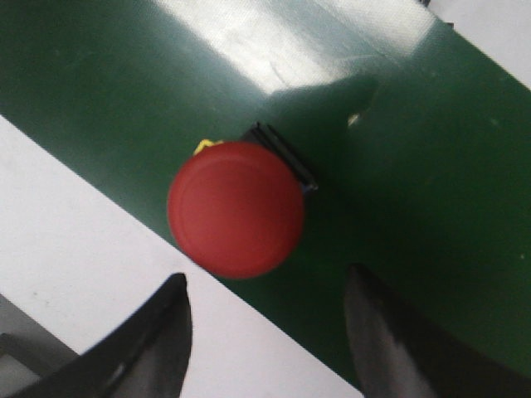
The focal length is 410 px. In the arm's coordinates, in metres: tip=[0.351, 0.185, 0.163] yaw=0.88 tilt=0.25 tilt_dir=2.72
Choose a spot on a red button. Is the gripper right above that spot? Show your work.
Red button: at (236, 203)
Going straight down, the gripper lands at: (282, 239)
Error right in the picture ≈ -0.009 m
Error up in the picture ≈ 0.029 m
Picture right, in the arm's axes = (cos(yaw), sin(yaw)) = (cos(0.88), sin(0.88)) = (0.637, 0.771)
Picture up, in the arm's axes = (-sin(yaw), cos(yaw)) = (-0.771, 0.637)
Move = error right × picture right + error up × picture up = -0.009 × (0.637, 0.771) + 0.029 × (-0.771, 0.637) = (-0.028, 0.012) m
Goal = tip + move = (0.351, 0.185) + (-0.028, 0.012) = (0.323, 0.197) m
Distance to move = √((-0.028)² + 0.012²) = 0.030 m
Lined up (within 0.02 m)? 0.030 ≥ 0.02, so no
